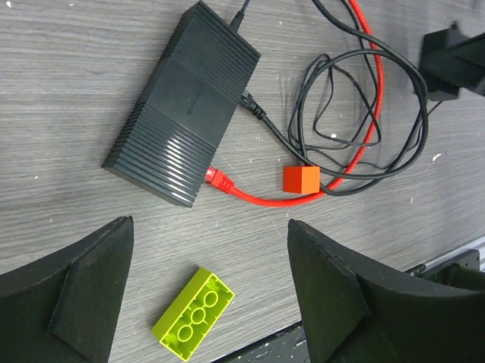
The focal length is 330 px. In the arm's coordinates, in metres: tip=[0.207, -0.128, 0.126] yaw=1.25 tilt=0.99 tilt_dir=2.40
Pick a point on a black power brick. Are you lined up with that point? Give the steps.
Black power brick: pixel (162, 152)
Going straight down, the gripper lands at: (131, 206)
Offset right in the picture ≈ 0.012 m
Offset up in the picture ≈ 0.039 m
Picture right, in the arm's axes = (cos(yaw), sin(yaw)) = (cos(1.25), sin(1.25)) = (0.315, 0.949)
Picture up, in the arm's axes = (-sin(yaw), cos(yaw)) = (-0.949, 0.315)
Move = offset right * picture right + offset up * picture up = 0.012 * (0.315, 0.949) + 0.039 * (-0.949, 0.315) = (-0.033, 0.024) m
Target = tip + move = (0.207, -0.128) + (-0.033, 0.024) = (0.174, -0.104) m
Length of the move = sqrt((-0.033)^2 + 0.024^2) = 0.041 m
Lined up (within 0.02 m)? 0.041 >= 0.02, so no
